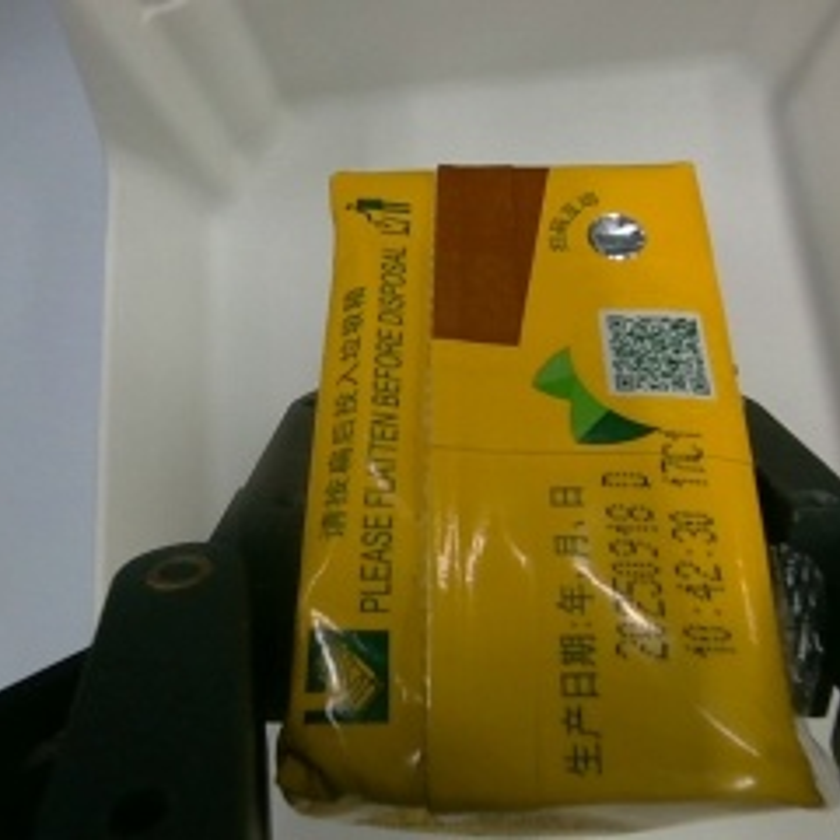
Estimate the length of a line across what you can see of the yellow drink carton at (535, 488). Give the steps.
Actual span ≈ 4.5 cm
Edge pixels: (309, 488), (754, 488)
Apparent span = 754 - 309 = 445 px
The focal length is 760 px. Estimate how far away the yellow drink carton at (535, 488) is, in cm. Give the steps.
Depth = focal length · actual span / apparent span = 760 · 4.5 / 445 = 7.7 cm
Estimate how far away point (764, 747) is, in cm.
6.7
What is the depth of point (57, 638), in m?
0.20
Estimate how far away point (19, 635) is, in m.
0.20
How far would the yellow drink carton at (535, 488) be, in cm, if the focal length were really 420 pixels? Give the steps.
Depth = focal length · actual span / apparent span = 420 · 4.5 / 445 = 4.2 cm
